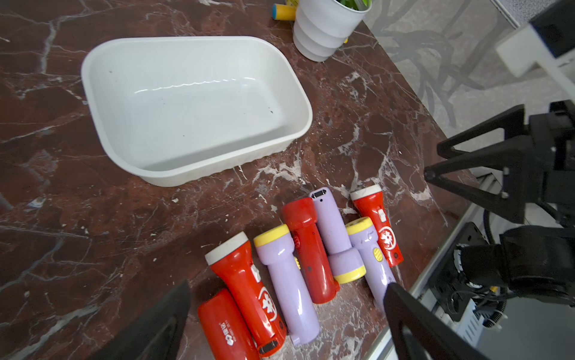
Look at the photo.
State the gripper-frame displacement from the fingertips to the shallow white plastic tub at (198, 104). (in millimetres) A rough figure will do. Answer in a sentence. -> From the current fingertip position, the shallow white plastic tub is reached by moving 130 millimeters left, 45 millimeters up and 254 millimeters forward.
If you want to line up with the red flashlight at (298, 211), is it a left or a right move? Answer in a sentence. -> The side of the gripper that the red flashlight at (298, 211) is on is the right.
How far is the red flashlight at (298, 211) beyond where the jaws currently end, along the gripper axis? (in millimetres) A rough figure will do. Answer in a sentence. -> The approach depth from the fingertips to the red flashlight at (298, 211) is about 150 millimeters.
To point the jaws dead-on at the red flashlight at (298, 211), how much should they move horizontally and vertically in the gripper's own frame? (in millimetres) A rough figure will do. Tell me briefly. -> You'd move 16 millimeters right and 64 millimeters down.
